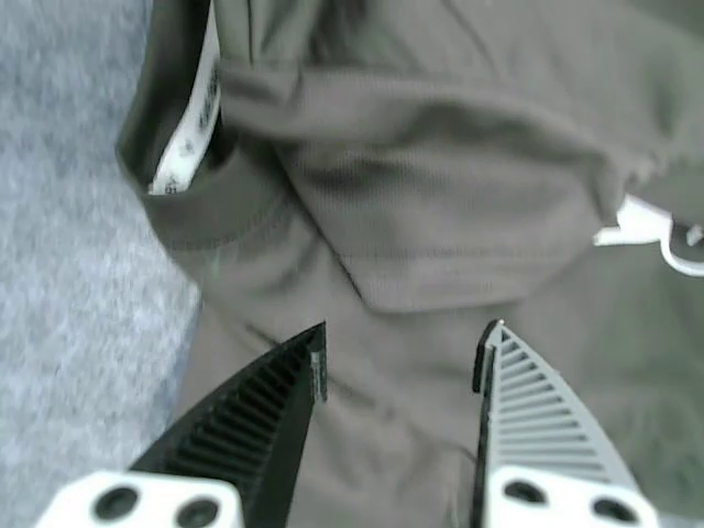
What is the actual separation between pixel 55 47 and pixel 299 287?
11.1 centimetres

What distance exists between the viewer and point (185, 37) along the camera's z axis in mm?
153

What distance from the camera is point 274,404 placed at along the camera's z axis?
0.332ft

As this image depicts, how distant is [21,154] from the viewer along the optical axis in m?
0.168

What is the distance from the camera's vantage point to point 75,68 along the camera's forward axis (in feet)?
0.537

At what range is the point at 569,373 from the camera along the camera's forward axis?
0.164 m

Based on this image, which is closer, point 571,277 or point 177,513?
point 177,513

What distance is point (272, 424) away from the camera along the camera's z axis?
0.314 ft

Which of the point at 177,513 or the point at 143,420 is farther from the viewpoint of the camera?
the point at 143,420

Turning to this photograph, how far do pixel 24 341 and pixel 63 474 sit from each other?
0.173 ft

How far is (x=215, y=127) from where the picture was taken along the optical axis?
161mm

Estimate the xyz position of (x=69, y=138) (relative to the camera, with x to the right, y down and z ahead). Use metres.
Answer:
(-0.091, -0.040, 0.167)

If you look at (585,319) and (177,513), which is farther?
(585,319)

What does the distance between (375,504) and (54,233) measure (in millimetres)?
152

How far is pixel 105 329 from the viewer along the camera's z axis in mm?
177

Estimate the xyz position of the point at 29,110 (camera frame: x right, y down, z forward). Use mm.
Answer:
(-103, -49, 165)

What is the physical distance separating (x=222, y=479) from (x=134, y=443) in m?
0.124
